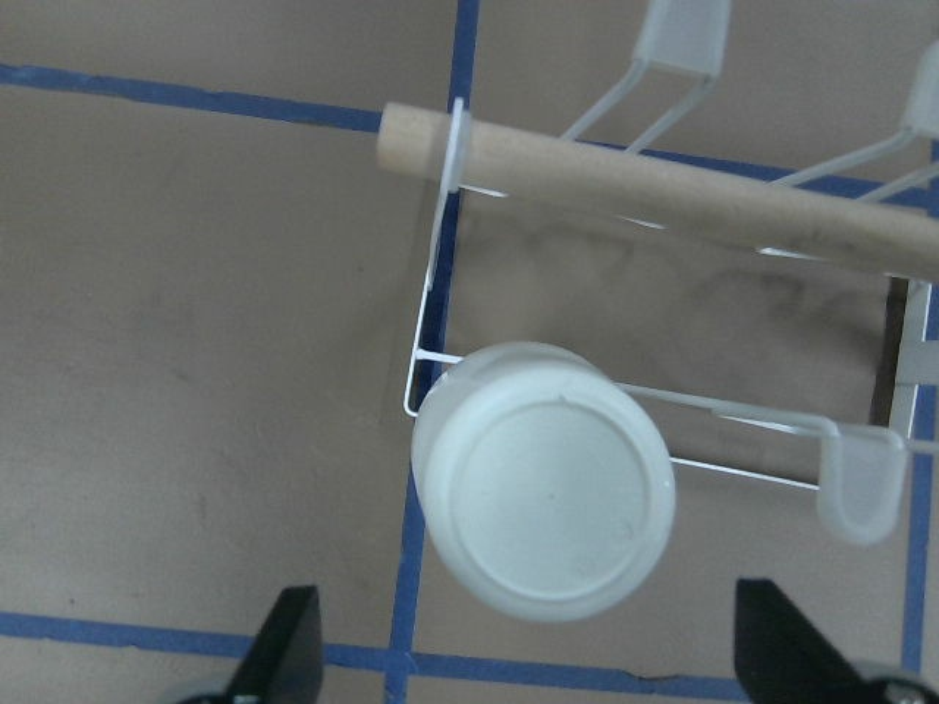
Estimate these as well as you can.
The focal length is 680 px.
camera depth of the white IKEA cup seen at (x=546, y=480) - 5.9 in
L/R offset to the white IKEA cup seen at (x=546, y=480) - right 0.2 in
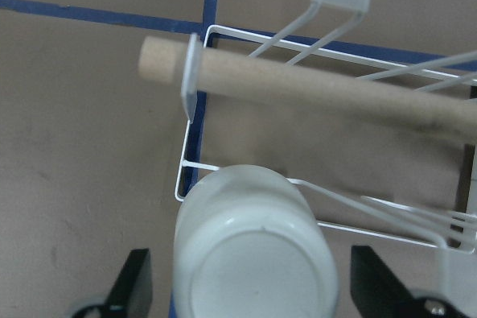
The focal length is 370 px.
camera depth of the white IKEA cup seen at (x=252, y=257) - 4.9 in
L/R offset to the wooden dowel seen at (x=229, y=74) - left 0.4 in
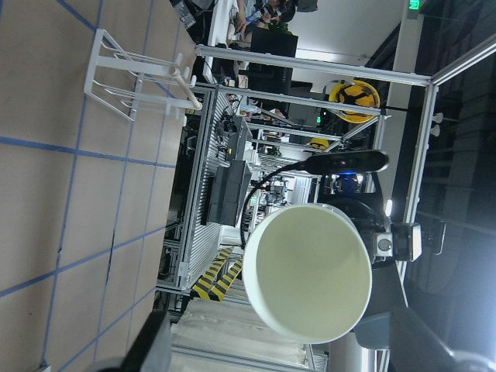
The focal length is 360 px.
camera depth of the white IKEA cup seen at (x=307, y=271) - 10.2 in
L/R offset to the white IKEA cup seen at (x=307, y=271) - right 1.1 in
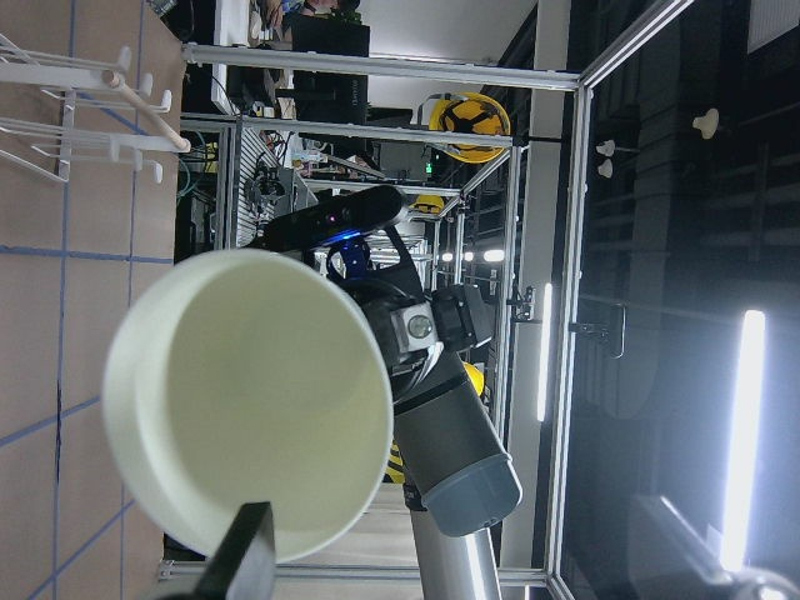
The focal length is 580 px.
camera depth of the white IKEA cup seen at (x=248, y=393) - 7.7 in
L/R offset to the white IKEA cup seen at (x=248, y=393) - left 2.6 in
